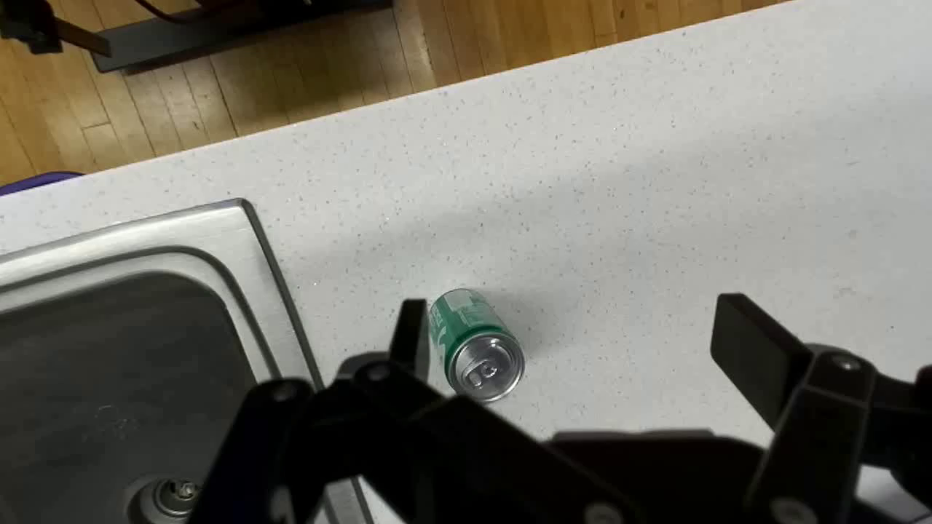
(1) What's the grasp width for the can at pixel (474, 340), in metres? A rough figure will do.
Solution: 0.05 metres
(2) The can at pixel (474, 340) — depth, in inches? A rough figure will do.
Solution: 14 inches
